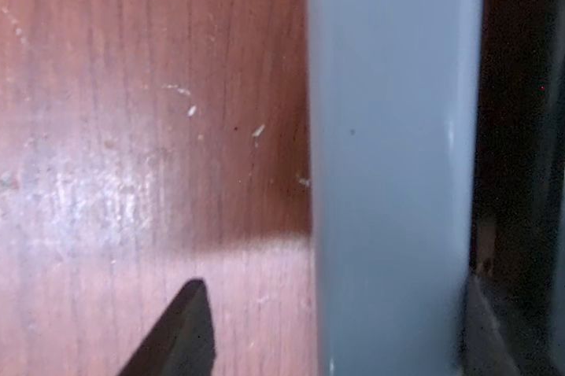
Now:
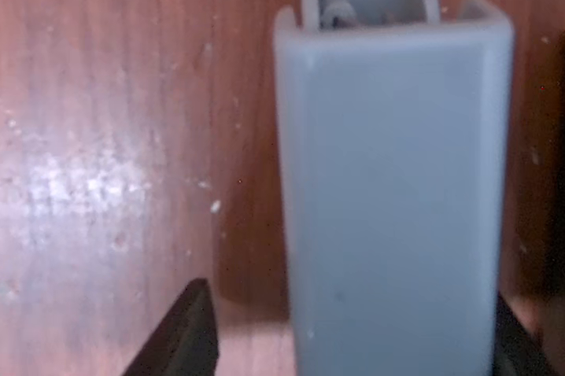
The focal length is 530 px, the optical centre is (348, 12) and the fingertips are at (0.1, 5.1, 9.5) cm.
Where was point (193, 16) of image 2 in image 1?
out of view
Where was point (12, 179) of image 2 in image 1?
[16, 84]
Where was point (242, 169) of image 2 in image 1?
[216, 78]
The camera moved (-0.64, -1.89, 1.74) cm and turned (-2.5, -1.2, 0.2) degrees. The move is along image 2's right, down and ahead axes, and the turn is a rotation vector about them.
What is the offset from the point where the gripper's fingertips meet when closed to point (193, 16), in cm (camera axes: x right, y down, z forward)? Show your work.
Same point in image 1: out of view, so can't triangulate
Estimated depth ≈ 9.2 cm
Right of the camera = (x - centre x) * depth / focal length = (193 - 348) * 9.2 / 530 = -2.7 cm
Down from the camera = (y - centre y) * depth / focal length = (16 - 12) * 9.2 / 530 = 0.1 cm
From the fingertips = (right, down, depth) - fingertips = (-2.7, 0.1, 9.2) - (0.1, 5.1, 9.5) = (-2.8, -5.0, -0.3) cm
Between the fingers? no
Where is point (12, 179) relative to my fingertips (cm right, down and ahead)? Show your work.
Same point in image 1: (16, 84)
Lens distortion: small
Without the rotation = (16, 84) rotated by (2.5, 1.2, -0.2) degrees = (33, 61)
Shift in y = 61 - 179 = -118 px
Pixels from centre = 61 - 12 = 49 px
Depth = (focal length * move down - pixels from centre * move ahead) / shift = (530 * (-1.89) - 49 * 1.74) / (-118) = (-1001.7 - 85.26) / (-118) = -1086.96 / (-118) = 9.2 cm
Right of the camera ≈ -5.9 cm
Down from the camera ≈ 2.7 cm
From the fingertips = (right, down, depth) - fingertips = (-5.9, 2.7, 9.2) - (0.1, 5.1, 9.5) = (-6.0, -2.4, -0.3) cm
Between the fingers? no
